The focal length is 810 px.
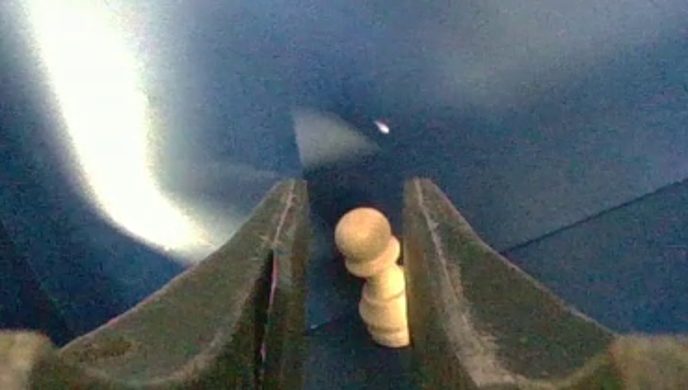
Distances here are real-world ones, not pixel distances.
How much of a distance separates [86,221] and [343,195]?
0.165 ft

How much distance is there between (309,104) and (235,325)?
77mm

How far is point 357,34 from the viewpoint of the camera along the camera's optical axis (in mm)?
148

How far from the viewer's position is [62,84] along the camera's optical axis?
14.6 centimetres

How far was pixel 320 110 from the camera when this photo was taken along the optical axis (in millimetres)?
154

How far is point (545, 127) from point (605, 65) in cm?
1.7

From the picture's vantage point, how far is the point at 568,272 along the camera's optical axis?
0.162 metres

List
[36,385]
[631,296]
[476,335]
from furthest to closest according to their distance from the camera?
[631,296] → [476,335] → [36,385]

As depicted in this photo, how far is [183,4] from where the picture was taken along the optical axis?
0.142 m

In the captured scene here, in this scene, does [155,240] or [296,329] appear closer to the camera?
[296,329]

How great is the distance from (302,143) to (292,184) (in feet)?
0.063

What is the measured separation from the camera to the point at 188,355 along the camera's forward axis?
7.2cm

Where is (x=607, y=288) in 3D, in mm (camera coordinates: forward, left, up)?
(154, -50, -18)

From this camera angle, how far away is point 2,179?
5.98 inches

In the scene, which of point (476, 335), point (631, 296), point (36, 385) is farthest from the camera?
point (631, 296)

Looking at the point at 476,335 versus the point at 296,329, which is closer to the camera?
the point at 476,335

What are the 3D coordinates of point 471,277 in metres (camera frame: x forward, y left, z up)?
(0.096, -0.015, -0.010)

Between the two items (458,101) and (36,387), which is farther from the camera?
(458,101)

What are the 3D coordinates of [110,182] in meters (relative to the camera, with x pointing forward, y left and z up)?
(0.158, 0.045, 0.003)

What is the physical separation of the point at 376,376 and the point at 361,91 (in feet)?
0.177

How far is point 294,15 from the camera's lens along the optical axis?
145 mm

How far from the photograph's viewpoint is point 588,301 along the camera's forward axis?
153 mm
